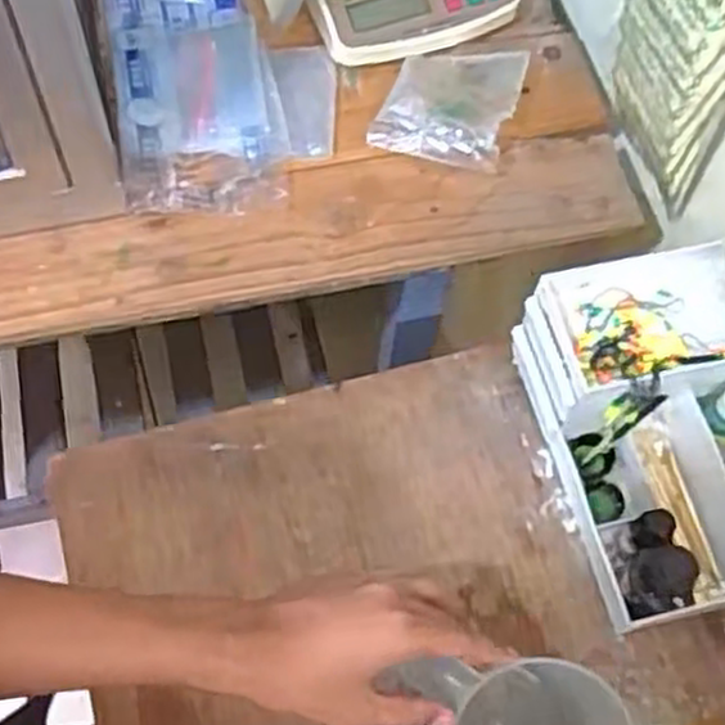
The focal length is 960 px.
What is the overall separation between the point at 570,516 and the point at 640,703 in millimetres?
130

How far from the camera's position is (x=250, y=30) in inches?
28.57

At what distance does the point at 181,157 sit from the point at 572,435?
0.34m

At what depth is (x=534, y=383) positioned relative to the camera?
696mm

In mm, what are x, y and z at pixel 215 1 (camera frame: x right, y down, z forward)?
(-116, -283, 754)

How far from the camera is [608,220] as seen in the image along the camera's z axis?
0.70 m

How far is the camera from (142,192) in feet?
2.20

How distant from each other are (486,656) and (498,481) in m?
0.20

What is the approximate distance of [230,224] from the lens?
67.6cm

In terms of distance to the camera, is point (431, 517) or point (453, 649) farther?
point (431, 517)

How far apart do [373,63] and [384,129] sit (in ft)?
0.20

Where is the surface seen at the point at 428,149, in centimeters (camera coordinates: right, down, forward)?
(4.8, -15.6, 71.0)

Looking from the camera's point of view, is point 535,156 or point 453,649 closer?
point 453,649

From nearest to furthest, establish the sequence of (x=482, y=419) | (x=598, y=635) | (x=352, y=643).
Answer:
1. (x=352, y=643)
2. (x=598, y=635)
3. (x=482, y=419)

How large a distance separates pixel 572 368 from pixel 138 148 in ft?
1.12

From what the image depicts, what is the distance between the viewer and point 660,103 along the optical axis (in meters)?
0.63

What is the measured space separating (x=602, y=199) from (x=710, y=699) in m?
0.35

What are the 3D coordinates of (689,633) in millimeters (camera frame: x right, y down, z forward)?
(221, 183, 657)

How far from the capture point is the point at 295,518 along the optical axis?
2.184 feet

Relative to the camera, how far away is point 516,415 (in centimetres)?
72.0

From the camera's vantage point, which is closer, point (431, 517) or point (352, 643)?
point (352, 643)

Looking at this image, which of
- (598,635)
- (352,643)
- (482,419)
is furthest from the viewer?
(482,419)

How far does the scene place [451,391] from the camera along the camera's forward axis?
2.364 ft
